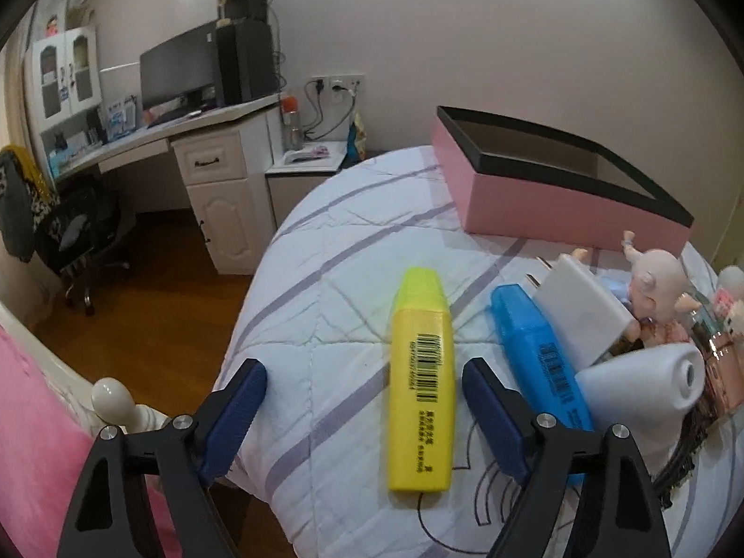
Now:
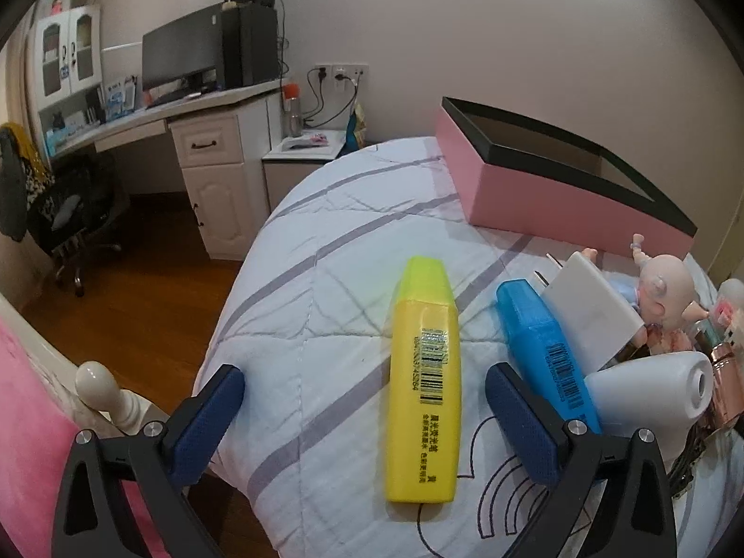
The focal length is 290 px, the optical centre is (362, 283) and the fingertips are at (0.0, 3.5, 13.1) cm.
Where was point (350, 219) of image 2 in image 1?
[351, 233]
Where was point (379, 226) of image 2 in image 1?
[379, 239]
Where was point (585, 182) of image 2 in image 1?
[576, 184]
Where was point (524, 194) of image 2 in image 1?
[517, 199]
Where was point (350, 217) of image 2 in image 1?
[351, 232]
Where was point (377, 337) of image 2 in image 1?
[378, 343]
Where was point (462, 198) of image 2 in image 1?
[458, 206]
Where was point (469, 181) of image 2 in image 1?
[464, 189]
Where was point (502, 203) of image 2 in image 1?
[496, 209]
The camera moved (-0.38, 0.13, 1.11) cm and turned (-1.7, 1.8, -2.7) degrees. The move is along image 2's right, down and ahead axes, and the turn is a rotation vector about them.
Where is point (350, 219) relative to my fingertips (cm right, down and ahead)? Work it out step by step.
In image 1: (351, 233)
Lens distortion: small
With the camera's turn undone = (351, 233) rotated by (1.7, -1.8, 2.7) degrees = (344, 223)
Parallax in x = 344 - 350 = -6 px, too small to triangulate
Depth ≈ 17.7 cm
Right of the camera = (x - centre x) × depth / focal length = (350 - 362) × 17.7 / 290 = -0.7 cm
Down from the camera = (y - centre y) × depth / focal length = (219 - 283) × 17.7 / 290 = -3.9 cm
Offset = (right, down, depth) - fingertips = (-0.7, -3.9, 17.7) - (0.0, 3.5, 13.1) = (-0.7, -7.4, 4.6) cm
Would closing now pinch that exact spot? no
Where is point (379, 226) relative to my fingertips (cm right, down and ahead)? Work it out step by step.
In image 1: (379, 239)
Lens distortion: small
With the camera's turn undone = (379, 239) rotated by (1.7, -1.8, 2.7) degrees = (372, 231)
Parallax in x = 372 - 379 = -7 px, too small to triangulate
Depth ≈ 17.2 cm
Right of the camera = (x - centre x) × depth / focal length = (379 - 362) × 17.2 / 290 = 1.0 cm
Down from the camera = (y - centre y) × depth / focal length = (226 - 283) × 17.2 / 290 = -3.4 cm
Offset = (right, down, depth) - fingertips = (1.0, -3.4, 17.2) - (0.0, 3.5, 13.1) = (1.0, -6.9, 4.1) cm
Would closing now pinch that exact spot? no
